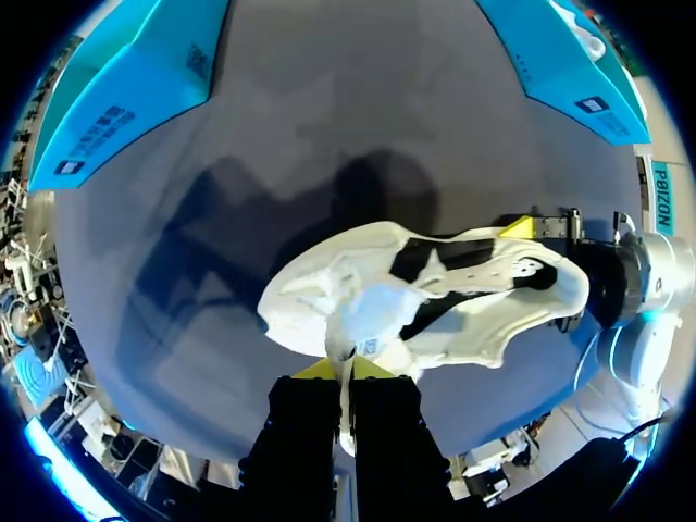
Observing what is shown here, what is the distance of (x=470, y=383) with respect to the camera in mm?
265

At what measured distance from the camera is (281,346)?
0.242 metres

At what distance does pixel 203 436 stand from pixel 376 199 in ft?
1.684

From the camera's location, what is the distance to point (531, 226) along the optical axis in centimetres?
16.2

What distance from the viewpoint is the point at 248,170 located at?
199 mm

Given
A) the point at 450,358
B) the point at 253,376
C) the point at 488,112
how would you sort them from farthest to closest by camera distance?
the point at 253,376 > the point at 488,112 > the point at 450,358

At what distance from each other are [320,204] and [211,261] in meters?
0.132

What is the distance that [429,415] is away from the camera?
0.906 ft

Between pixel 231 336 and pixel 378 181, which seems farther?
pixel 231 336

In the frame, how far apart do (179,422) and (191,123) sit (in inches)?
20.25

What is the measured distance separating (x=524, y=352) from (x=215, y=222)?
45.4 centimetres

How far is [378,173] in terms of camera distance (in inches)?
8.04

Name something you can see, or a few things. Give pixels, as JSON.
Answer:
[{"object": "tongue", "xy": [375, 315]}]

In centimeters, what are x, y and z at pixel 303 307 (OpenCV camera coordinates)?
(-3.1, 3.0, 16.8)

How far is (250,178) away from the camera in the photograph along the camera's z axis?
0.661 ft

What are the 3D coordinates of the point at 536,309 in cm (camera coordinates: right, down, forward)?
(17.6, 4.0, 15.6)

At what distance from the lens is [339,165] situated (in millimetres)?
202

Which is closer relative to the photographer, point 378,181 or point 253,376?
point 378,181
